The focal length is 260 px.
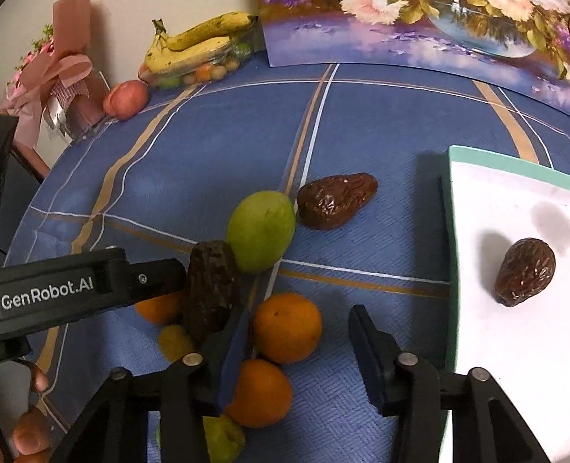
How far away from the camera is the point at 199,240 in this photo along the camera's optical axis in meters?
0.180

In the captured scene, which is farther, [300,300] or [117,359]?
[117,359]

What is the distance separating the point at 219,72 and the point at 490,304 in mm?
424

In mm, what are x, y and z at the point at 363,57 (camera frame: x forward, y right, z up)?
(276, 102, 238)

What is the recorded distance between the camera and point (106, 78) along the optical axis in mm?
453

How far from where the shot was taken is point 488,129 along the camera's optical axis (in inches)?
6.80

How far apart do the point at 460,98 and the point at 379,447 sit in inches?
12.67

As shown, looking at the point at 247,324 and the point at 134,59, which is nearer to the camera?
the point at 247,324

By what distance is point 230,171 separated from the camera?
0.688 ft

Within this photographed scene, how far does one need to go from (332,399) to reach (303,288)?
2.60 inches

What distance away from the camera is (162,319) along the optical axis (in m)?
0.137

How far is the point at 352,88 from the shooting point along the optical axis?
9.56 inches

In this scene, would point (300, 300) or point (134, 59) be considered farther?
point (134, 59)

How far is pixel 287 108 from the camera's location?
9.55 inches

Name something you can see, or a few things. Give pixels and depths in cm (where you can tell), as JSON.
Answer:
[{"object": "white tray", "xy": [506, 376]}, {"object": "flower painting", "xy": [423, 14]}, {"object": "pink bouquet", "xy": [55, 80]}, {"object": "apple", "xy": [125, 99], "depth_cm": 33.7}, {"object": "green fruit", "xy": [262, 231], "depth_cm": 13.7}, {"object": "dark wrinkled fruit", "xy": [211, 288], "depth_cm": 12.3}]

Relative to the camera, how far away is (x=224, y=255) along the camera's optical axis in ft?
0.422

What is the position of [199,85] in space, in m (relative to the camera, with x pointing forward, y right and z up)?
(0.348, -0.139, 0.236)

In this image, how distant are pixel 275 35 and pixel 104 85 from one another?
395 millimetres
